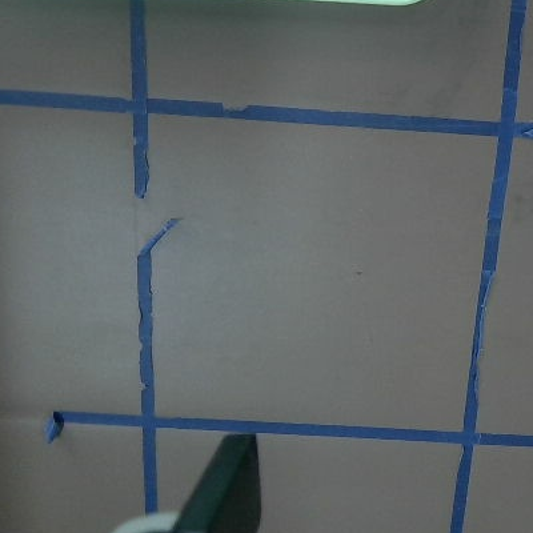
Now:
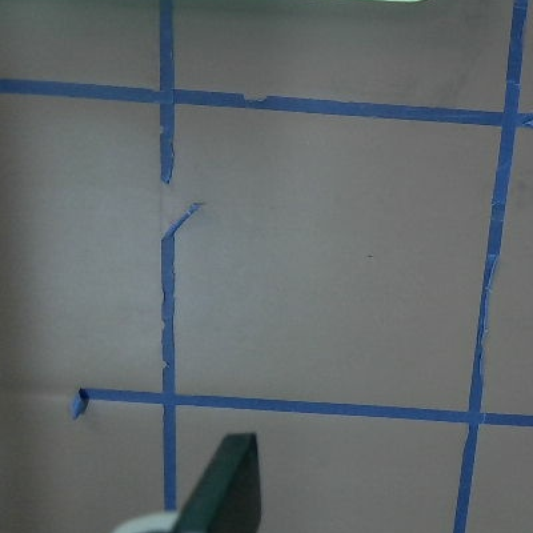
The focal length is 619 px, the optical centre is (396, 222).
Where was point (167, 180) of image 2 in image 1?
[141, 194]
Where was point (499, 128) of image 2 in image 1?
[495, 139]
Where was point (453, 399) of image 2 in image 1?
[447, 419]
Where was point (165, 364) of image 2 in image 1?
[144, 386]
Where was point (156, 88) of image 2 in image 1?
[128, 97]
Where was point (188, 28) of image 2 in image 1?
[162, 33]
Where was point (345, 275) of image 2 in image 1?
[333, 293]
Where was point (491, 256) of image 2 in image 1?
[486, 272]
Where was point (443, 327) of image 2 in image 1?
[436, 346]
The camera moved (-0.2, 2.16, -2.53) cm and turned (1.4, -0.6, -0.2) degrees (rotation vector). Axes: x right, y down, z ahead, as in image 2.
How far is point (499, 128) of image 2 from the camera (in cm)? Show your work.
In image 1: (495, 139)
Lens distortion: small
Corrected for the turn = (495, 139) rotated by (-1.4, 0.6, 0.2) degrees = (502, 155)
Disparity in y = 155 - 128 = 27 px
Pixels from centre = 155 - 222 = -67 px
Depth = (focal length * move down - pixels from centre * move ahead) / disparity = (619 * 2.16 - (-67) * (-2.53)) / 27 = (1337.04 - 169.51) / 27 = 1167.53 / 27 = 43.2 cm
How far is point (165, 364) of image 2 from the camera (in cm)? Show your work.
In image 1: (144, 386)
Lens distortion: small
Corrected for the turn = (144, 386) rotated by (-1.4, 0.6, 0.2) degrees = (149, 401)
Disparity in y = 401 - 364 = 37 px
Pixels from centre = 401 - 222 = 179 px
Depth = (focal length * move down - pixels from centre * move ahead) / disparity = (619 * 2.16 - 179 * (-2.53)) / 37 = (1337.04 - (-452.87)) / 37 = 1789.91 / 37 = 48.4 cm
